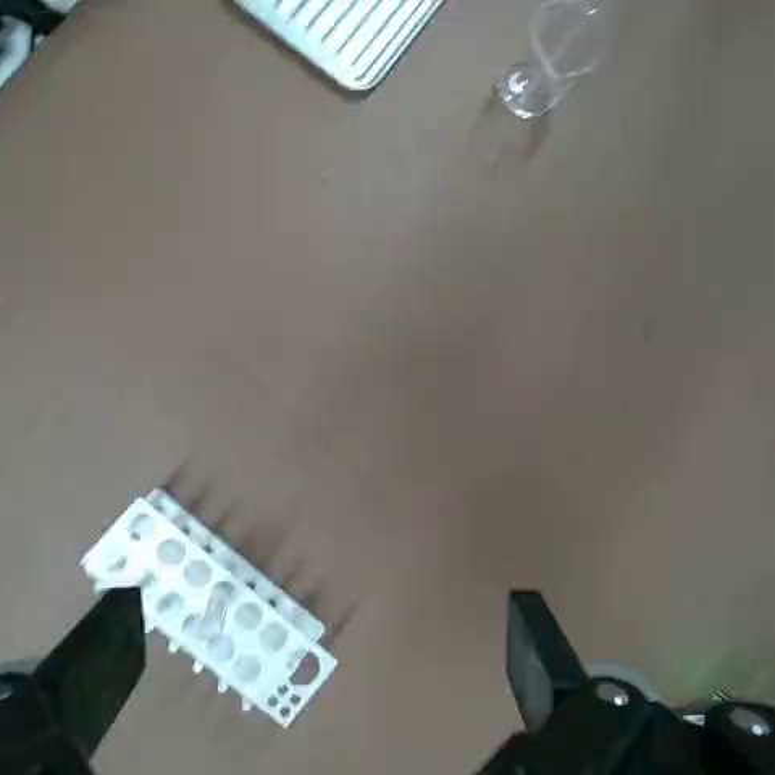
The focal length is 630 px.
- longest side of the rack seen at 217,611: 0.222 metres.
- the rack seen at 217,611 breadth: 0.107 metres.
